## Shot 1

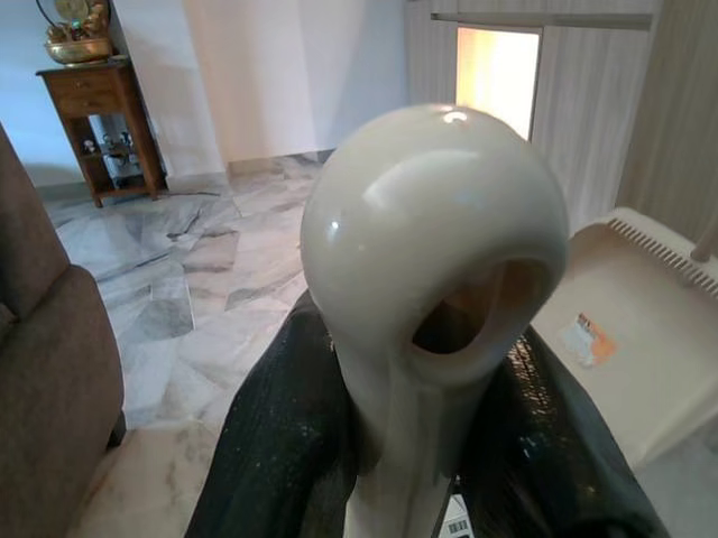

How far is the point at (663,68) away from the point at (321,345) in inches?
41.0 inches
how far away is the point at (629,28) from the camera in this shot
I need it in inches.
34.8 inches
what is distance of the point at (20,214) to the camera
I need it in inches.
31.7 inches
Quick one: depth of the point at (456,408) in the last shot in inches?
2.4 inches
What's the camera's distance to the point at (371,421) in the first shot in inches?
2.5 inches
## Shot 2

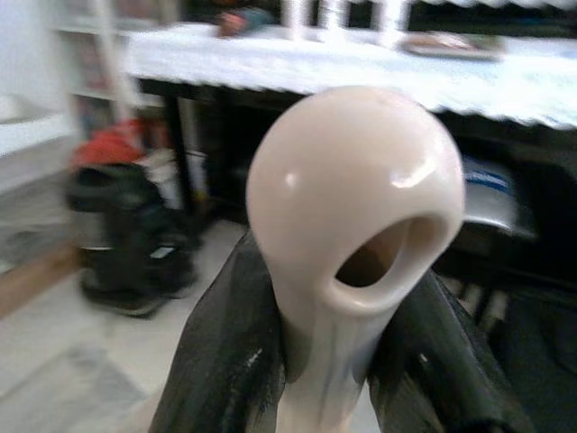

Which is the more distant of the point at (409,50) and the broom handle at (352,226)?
The point at (409,50)
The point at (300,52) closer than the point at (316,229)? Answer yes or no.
No
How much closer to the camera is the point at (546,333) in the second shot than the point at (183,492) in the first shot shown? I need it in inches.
5.4 inches
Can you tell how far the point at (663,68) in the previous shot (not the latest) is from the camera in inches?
33.5 inches
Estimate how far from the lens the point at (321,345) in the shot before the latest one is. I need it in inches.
2.6 inches
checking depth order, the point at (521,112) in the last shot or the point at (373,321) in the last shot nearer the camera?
The point at (373,321) in the last shot
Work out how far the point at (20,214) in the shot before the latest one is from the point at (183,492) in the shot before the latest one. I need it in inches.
25.4 inches
